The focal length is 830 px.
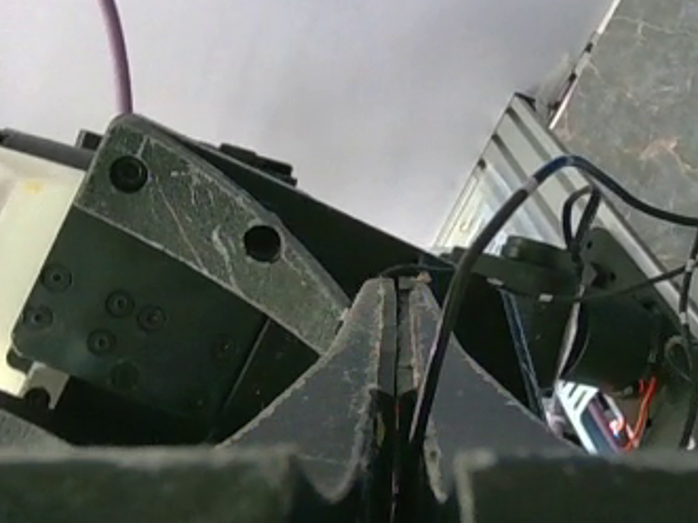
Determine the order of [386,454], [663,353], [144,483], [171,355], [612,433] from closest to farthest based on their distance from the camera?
[144,483] < [386,454] < [171,355] < [663,353] < [612,433]

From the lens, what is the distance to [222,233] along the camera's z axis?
17.2 cm

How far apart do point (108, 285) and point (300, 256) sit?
5.3 cm

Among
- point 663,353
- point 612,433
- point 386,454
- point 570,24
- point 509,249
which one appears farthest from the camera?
point 570,24

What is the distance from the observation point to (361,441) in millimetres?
81

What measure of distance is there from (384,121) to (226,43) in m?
0.161

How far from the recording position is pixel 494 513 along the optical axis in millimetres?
34

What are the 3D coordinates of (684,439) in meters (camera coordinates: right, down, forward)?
(0.193, 0.102, 0.468)

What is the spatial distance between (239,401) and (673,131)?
44.2 centimetres

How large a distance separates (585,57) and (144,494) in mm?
720

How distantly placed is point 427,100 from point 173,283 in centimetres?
59.4

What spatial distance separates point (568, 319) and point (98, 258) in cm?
32.9

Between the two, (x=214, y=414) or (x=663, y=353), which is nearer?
(x=214, y=414)

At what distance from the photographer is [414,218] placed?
0.830 metres

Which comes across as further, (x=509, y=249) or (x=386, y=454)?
(x=509, y=249)

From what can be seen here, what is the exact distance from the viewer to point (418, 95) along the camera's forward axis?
75.2 cm

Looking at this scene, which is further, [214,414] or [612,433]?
[612,433]

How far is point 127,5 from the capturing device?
66.5cm

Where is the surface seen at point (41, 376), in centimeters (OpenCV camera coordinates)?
(-7.3, 2.7, 20.4)

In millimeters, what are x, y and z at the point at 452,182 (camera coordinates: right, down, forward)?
(103, -79, 813)

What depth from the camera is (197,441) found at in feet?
0.672

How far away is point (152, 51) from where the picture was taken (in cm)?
69.0

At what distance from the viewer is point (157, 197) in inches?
6.93
